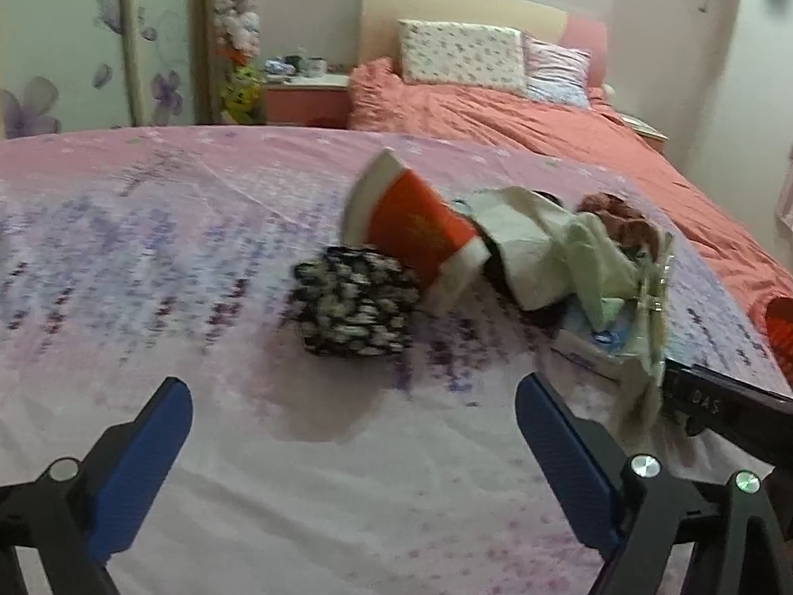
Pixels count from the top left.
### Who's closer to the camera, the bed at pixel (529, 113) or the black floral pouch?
The black floral pouch.

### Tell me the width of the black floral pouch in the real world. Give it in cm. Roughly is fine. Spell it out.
Seven centimetres.

